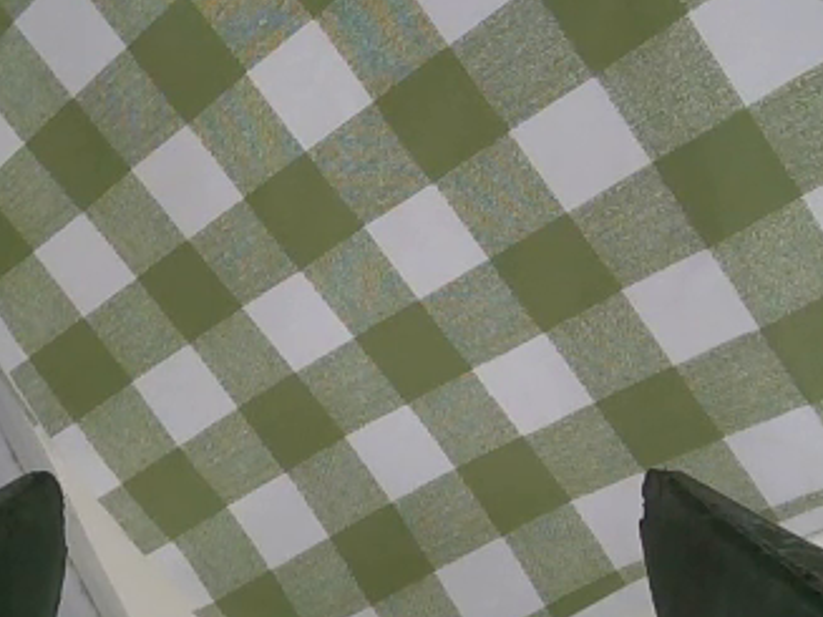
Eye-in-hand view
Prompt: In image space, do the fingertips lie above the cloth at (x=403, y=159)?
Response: No.

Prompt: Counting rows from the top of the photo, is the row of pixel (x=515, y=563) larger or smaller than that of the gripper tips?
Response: Larger.

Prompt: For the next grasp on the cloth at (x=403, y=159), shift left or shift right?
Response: Right.

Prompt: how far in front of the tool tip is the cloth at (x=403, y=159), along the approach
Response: 12.5 cm.

